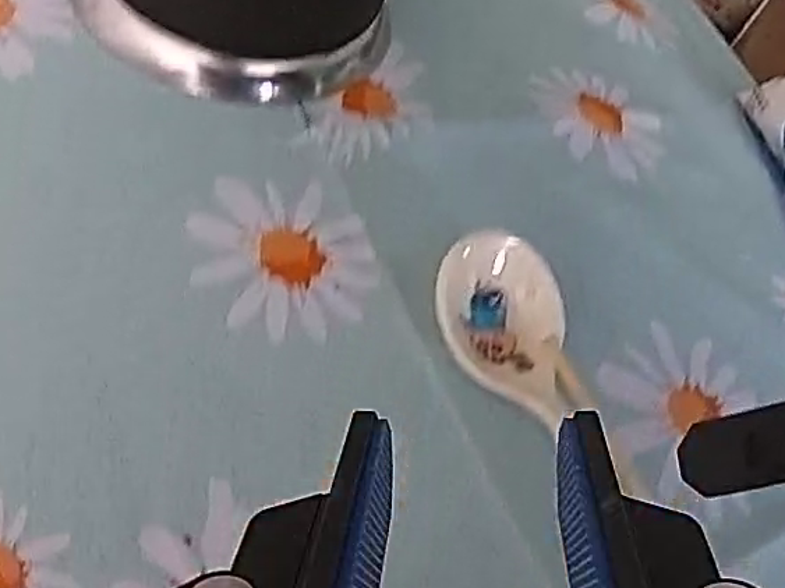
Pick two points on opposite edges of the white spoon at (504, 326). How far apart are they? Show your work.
Actual span ≈ 5.2 cm
Edge pixels: (478, 233), (529, 412)
Span in pixels = sqrt((529 - 478)^2 + (412 - 233)^2) = 186 px
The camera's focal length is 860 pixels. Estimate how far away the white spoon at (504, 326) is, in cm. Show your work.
Distance from the camera = focal length * actual span / span in pixels = 860 * 5.2 / 186 = 24.0 cm
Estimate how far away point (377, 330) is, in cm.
23.2
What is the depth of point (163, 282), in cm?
21.3
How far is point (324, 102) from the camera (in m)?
0.280
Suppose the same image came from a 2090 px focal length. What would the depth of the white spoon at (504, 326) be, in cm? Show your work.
Distance from the camera = focal length * actual span / span in pixels = 2090 * 5.2 / 186 = 58.4 cm
